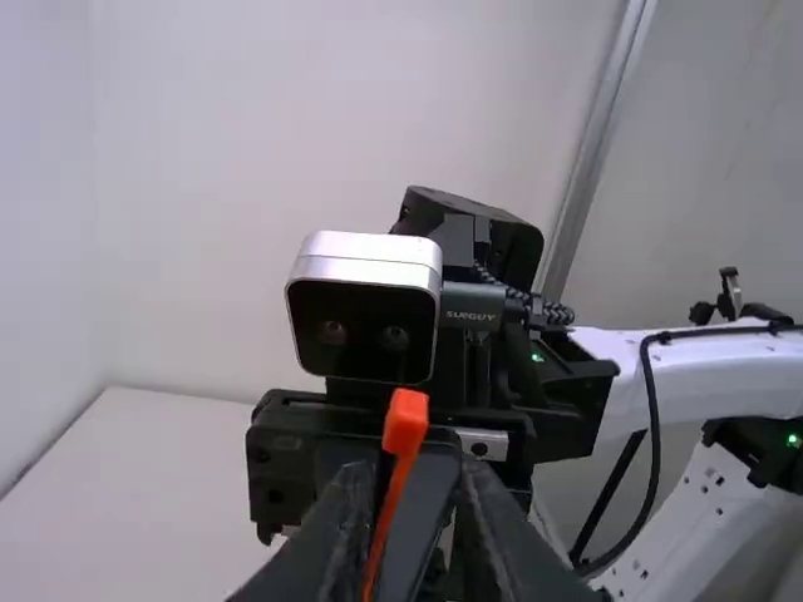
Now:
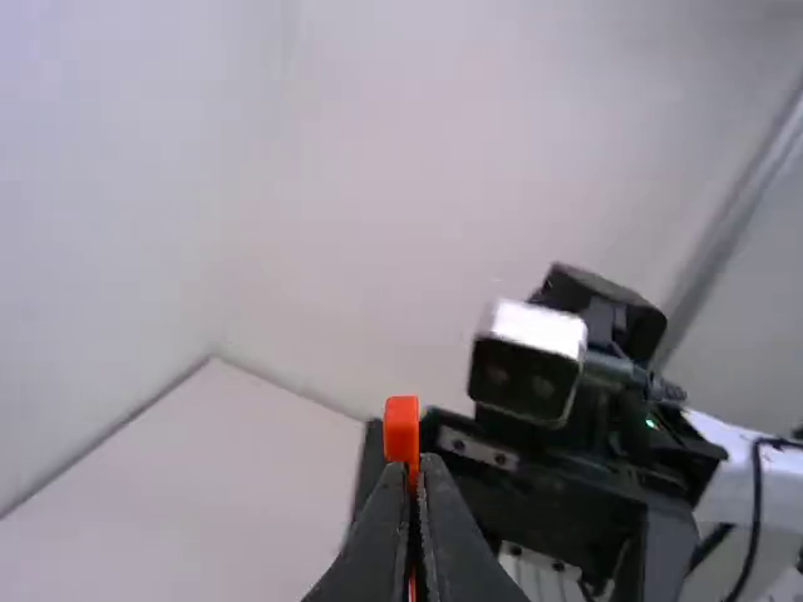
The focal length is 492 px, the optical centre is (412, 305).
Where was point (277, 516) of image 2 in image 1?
[212, 531]
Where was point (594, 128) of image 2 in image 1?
[444, 51]
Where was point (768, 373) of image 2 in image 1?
[659, 260]
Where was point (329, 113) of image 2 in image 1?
[156, 88]
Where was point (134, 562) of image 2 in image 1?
out of view
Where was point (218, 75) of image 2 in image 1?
out of view
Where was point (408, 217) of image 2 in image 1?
[276, 186]
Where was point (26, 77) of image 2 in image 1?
out of view
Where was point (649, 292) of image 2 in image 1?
[536, 209]
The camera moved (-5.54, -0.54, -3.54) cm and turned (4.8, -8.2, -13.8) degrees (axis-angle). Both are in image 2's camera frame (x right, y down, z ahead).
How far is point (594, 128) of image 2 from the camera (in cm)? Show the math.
Same point in image 1: (444, 51)
Lens distortion: small
Without the rotation = (444, 51) rotated by (-4.8, 8.2, 13.8) degrees = (567, 118)
Parallax in x = 567 - 594 = -27 px
Pixels from centre = 567 - 412 = 155 px
Depth = (focal length * move right - pixels from centre * move ahead) / parallax = (492 * (-5.54) - 155 * (-3.54)) / (-27) = (-2725.68 - (-548.7)) / (-27) = -2176.98 / (-27) = 80.6 cm
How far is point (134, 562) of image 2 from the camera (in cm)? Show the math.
Same point in image 1: out of view, so can't triangulate
Depth by eye ~ 58.6 cm
